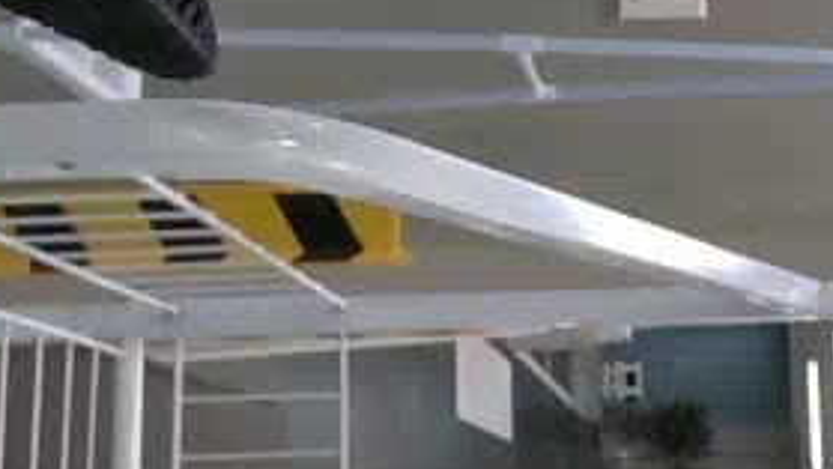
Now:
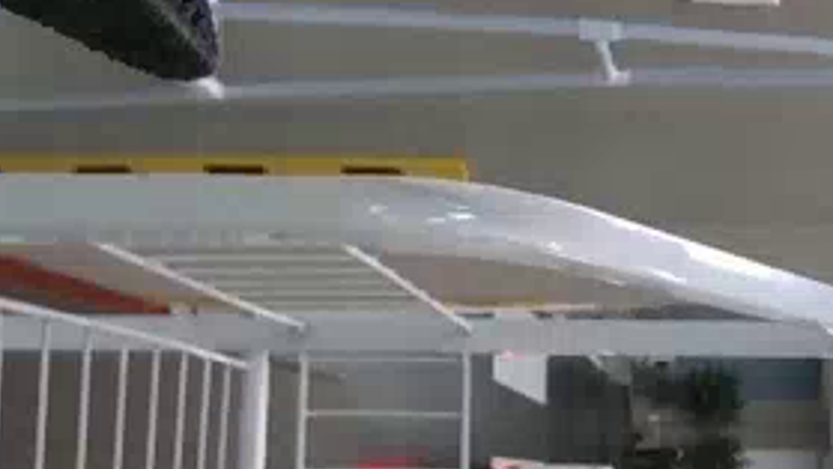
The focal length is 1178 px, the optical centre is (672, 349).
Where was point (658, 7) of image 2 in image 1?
[586, 24]
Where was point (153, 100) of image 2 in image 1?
hidden
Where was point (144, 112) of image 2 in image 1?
hidden
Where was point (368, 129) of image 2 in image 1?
hidden
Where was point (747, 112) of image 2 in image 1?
[678, 124]
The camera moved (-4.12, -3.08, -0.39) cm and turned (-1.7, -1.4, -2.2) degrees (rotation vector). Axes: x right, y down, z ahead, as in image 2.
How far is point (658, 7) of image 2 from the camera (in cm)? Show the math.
In image 1: (586, 24)
Lens distortion: small
Without the rotation = (586, 24) rotated by (1.7, 1.4, 2.2) degrees = (628, -16)
Parallax in x = 628 - 658 = -30 px
Pixels from centre = 628 - 672 = -44 px
Depth = (focal length · move right - pixels from centre · move ahead) / parallax = (1178 · (-4.12) - (-44) · (-0.39)) / (-30) = (-4853.36 - 17.16) / (-30) = -4870.52 / (-30) = 162.4 cm
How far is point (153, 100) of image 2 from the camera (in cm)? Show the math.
In image 1: hidden, so can't triangulate
Estimated depth ≈ 159.8 cm
